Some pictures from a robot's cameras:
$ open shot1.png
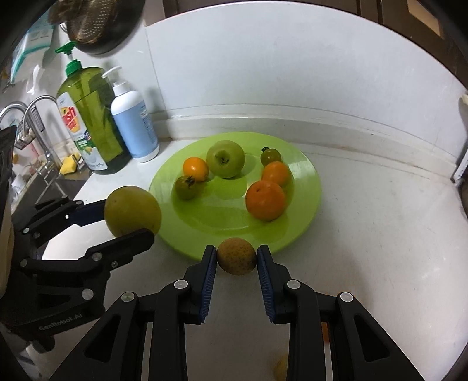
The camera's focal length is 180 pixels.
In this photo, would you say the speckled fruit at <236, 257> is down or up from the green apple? Down.
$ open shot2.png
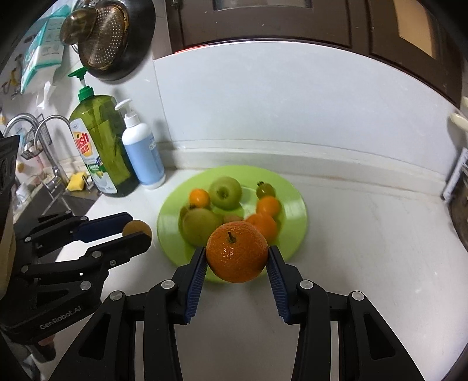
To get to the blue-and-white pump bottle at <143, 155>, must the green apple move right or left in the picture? Left.
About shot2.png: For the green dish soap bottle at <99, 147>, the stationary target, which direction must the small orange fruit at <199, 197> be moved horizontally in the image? Left.
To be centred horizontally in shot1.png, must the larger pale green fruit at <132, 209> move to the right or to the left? Right.
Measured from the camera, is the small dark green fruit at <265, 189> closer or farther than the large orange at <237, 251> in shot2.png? Farther.
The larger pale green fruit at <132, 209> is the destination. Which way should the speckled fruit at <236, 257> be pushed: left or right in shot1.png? Left.
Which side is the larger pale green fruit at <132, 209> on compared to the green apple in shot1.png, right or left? Left.
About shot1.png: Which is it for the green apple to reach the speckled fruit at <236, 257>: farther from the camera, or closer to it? Closer.
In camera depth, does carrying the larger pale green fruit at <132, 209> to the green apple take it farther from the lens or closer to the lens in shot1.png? Farther.
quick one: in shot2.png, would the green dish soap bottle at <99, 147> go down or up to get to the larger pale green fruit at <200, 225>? Down.
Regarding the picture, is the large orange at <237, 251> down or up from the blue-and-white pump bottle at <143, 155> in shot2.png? Down.
